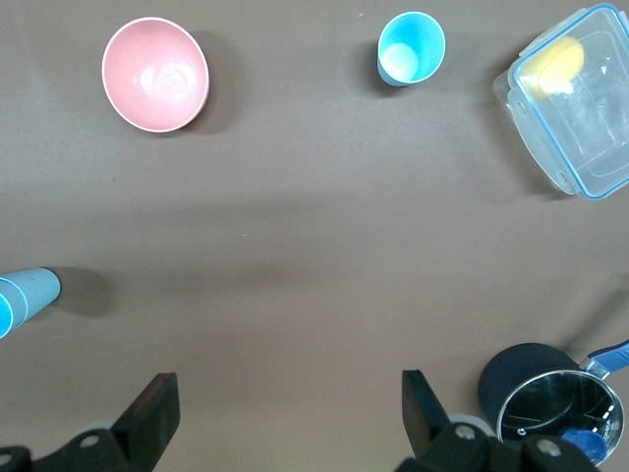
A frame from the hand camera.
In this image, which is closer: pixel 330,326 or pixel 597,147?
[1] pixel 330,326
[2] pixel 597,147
[2]
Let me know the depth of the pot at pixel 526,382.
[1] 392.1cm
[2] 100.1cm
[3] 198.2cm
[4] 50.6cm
[4]
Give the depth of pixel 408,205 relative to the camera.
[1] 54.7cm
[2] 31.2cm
[1]
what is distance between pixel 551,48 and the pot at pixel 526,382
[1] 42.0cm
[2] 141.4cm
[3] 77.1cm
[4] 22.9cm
[1]
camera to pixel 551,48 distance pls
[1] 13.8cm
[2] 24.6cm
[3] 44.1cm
[3]
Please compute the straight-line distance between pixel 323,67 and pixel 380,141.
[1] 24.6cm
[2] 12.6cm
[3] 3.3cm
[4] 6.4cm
[2]
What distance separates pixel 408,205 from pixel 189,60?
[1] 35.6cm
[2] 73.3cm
[1]
